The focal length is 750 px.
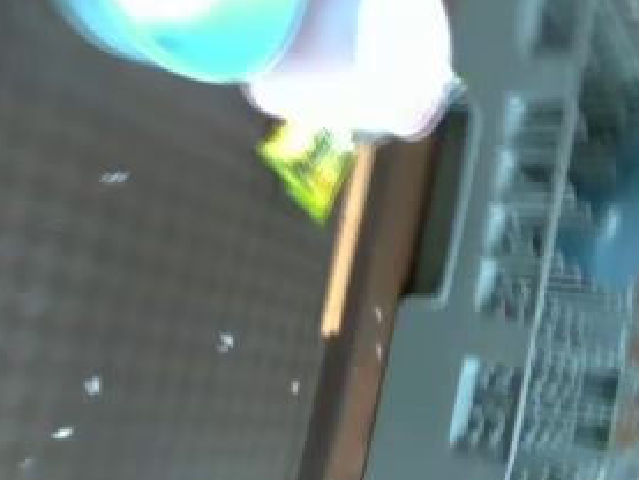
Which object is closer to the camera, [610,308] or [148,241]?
[148,241]

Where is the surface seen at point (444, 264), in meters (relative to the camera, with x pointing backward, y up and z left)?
(-0.544, -0.018, -0.089)

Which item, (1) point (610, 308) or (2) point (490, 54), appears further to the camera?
(1) point (610, 308)

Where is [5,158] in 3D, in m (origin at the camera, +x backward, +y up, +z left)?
(-0.277, 0.031, 0.118)

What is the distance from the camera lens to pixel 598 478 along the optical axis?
86.7 cm

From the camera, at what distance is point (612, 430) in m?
0.894

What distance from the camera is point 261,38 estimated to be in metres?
0.333

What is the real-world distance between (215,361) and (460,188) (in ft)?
0.807

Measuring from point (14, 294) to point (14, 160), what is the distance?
5.2 centimetres

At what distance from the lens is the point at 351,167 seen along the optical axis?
0.469m

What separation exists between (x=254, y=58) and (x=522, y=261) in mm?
270

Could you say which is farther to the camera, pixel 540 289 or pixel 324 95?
pixel 540 289

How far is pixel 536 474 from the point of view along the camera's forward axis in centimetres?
75.1

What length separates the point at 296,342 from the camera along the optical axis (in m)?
0.445

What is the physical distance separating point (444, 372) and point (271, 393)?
0.146 meters

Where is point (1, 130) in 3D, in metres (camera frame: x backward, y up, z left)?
(-0.275, 0.041, 0.118)

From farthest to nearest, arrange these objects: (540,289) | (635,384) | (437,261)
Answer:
(635,384) > (437,261) > (540,289)

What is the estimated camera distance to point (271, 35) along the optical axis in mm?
333

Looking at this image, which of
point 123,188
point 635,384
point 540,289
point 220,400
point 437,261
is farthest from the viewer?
point 635,384

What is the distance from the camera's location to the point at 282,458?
44.5cm

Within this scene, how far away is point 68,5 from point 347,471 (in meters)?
0.357

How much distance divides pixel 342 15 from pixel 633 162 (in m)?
0.434

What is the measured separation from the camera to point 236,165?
38.7 cm
